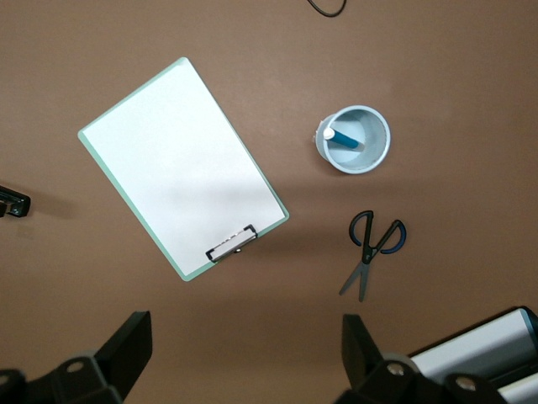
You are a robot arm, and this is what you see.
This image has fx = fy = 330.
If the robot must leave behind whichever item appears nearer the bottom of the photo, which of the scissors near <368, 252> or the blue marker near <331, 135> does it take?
The blue marker
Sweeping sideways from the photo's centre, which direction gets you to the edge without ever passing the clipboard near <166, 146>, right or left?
Right
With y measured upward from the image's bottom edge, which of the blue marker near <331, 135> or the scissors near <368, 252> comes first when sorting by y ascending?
The scissors
